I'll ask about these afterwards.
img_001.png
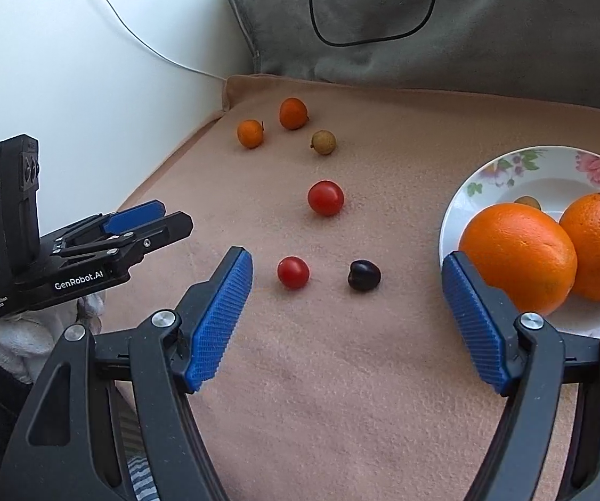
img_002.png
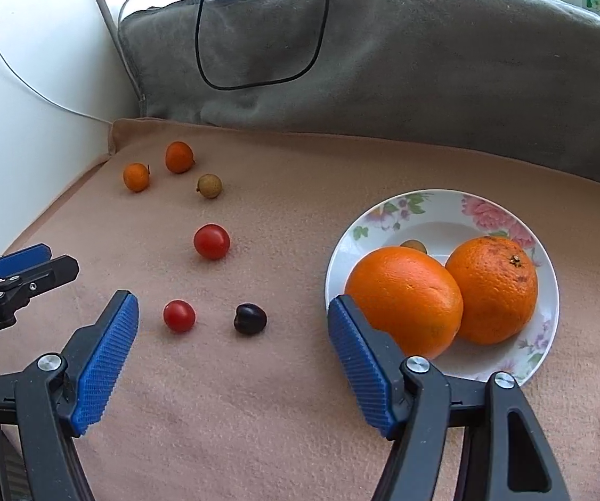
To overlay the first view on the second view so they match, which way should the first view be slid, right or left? Left
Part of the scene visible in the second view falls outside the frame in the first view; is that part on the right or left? Right
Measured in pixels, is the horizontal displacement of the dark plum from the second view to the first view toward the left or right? Right
